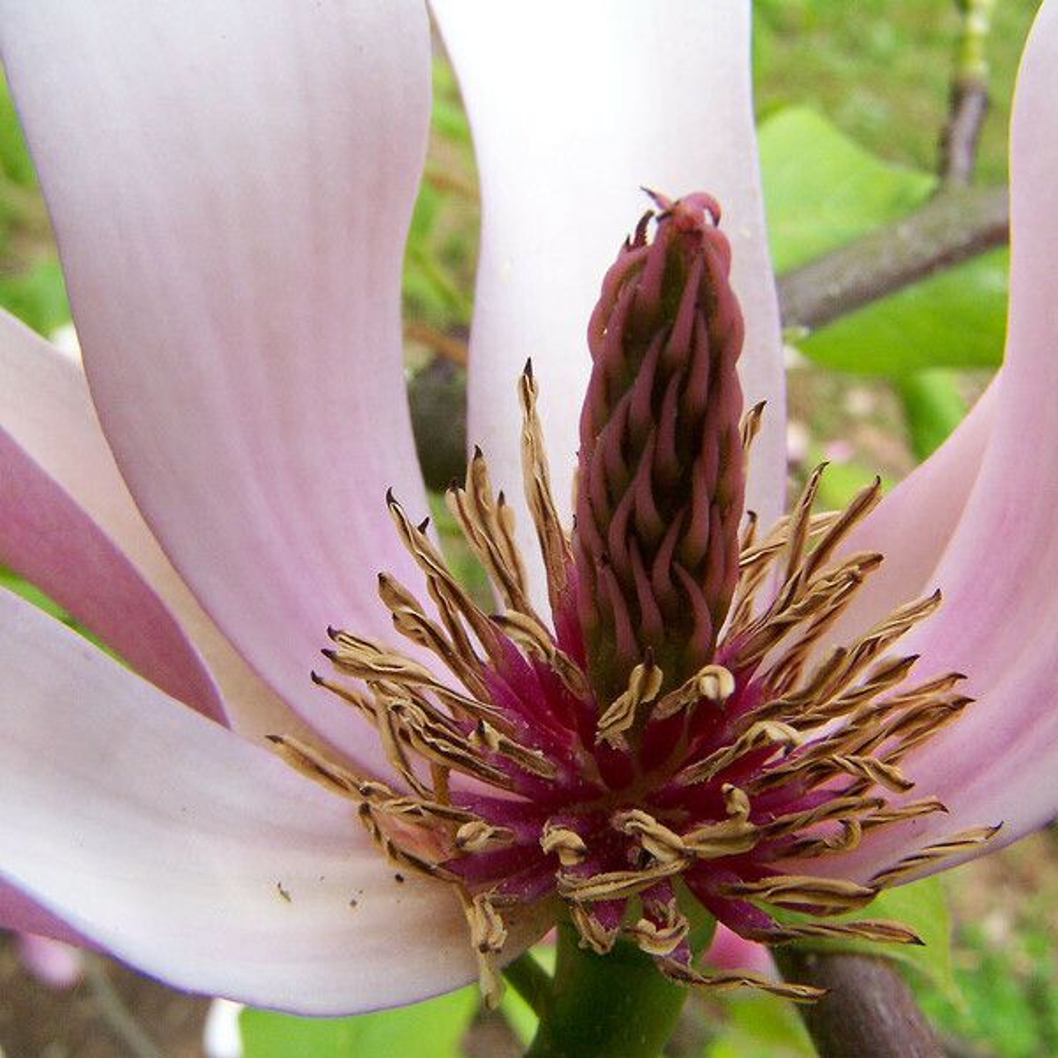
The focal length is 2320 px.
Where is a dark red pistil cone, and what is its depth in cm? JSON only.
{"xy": [660, 452], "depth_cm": 10.9}
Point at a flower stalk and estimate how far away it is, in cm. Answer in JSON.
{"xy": [605, 1004], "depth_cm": 11.3}
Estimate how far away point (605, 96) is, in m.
0.130
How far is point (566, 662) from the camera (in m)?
0.118
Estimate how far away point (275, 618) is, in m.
0.117
